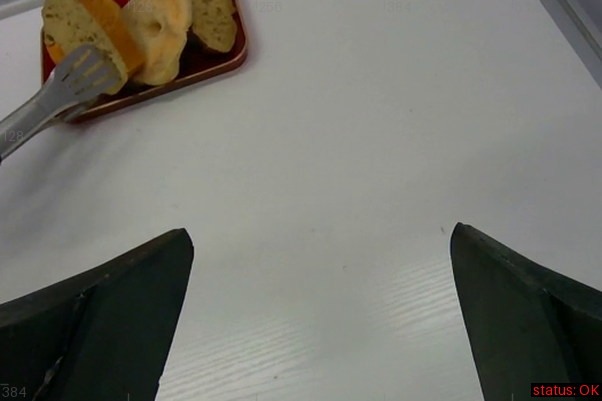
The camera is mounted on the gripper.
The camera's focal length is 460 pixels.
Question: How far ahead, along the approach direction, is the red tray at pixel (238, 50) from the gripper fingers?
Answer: 343 millimeters.

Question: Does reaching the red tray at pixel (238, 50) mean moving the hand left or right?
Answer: Left.

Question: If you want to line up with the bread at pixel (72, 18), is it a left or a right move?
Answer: Left.

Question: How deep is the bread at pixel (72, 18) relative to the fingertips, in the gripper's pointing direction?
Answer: 321 millimeters.

